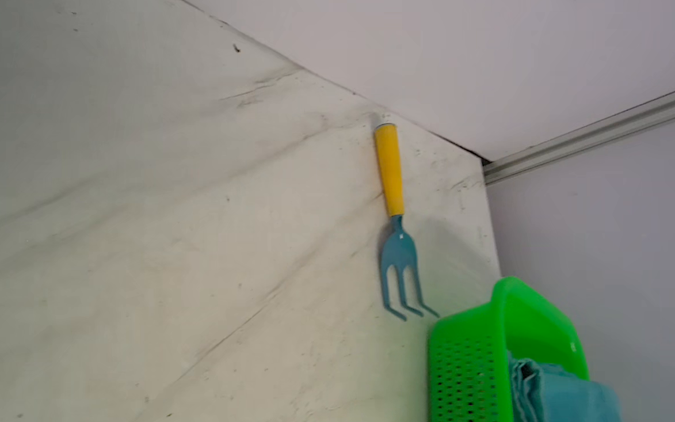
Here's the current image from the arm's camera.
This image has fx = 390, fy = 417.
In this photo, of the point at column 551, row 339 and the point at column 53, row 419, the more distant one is the point at column 551, row 339.
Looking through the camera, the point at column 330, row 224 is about 379 mm away.
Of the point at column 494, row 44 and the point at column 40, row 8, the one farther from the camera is the point at column 494, row 44.
